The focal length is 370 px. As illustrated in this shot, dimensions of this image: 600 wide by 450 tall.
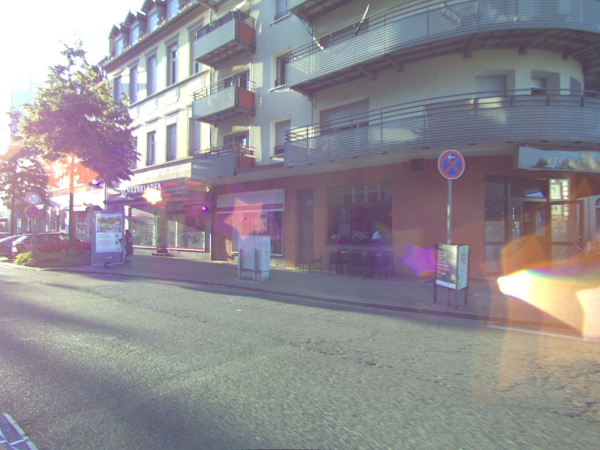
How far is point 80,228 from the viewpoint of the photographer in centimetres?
2998

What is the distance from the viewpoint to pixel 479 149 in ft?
35.4

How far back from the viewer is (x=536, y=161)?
10.2 metres

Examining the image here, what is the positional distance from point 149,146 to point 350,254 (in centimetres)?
1636

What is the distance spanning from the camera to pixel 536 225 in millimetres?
13940

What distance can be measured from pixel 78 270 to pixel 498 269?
1564 centimetres

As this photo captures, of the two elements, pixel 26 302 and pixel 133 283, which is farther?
pixel 133 283

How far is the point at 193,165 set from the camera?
1737 cm

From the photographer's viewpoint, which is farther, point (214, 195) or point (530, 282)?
point (214, 195)

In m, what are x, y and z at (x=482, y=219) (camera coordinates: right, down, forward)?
(5.39, -0.16, 11.36)

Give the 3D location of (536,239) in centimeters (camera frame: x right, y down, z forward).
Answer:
(875, 54, 1428)

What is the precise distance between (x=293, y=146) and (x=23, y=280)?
10031 millimetres

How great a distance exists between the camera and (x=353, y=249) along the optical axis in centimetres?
1356

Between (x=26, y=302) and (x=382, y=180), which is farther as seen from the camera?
(x=382, y=180)

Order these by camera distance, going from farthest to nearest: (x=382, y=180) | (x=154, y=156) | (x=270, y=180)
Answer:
(x=154, y=156) > (x=270, y=180) > (x=382, y=180)

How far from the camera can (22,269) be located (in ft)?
53.9

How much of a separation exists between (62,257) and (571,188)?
2006 cm

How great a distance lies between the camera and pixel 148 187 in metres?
20.3

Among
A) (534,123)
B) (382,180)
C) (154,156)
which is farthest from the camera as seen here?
(154,156)

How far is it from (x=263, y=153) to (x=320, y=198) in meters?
3.60

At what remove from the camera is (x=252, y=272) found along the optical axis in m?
11.7

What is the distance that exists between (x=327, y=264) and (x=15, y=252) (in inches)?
649

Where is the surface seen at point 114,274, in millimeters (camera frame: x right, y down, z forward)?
(-7106, 1841, 14004)
